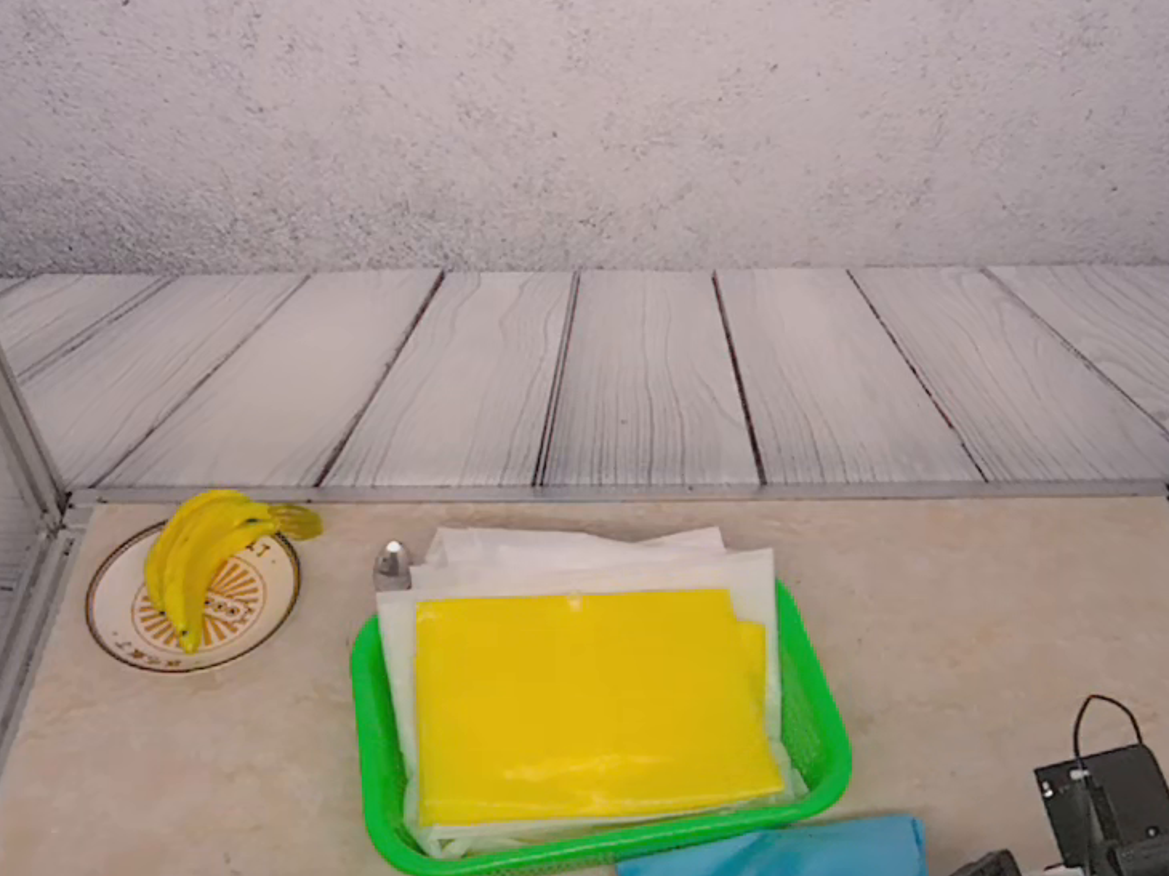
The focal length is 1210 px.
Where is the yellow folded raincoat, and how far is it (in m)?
(564, 695), 0.962 m
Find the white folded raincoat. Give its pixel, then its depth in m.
(453, 564), 1.012 m
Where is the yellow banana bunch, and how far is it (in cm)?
(200, 529), 112.4 cm
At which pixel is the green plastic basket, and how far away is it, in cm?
(819, 731), 93.7 cm
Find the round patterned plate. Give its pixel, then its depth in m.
(252, 598), 1.146 m
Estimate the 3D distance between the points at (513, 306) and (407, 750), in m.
0.420
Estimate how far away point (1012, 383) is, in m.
1.177
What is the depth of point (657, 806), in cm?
90.2
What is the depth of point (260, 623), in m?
1.122
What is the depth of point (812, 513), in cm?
122.7
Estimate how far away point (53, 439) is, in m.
1.223
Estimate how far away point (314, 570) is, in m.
1.174
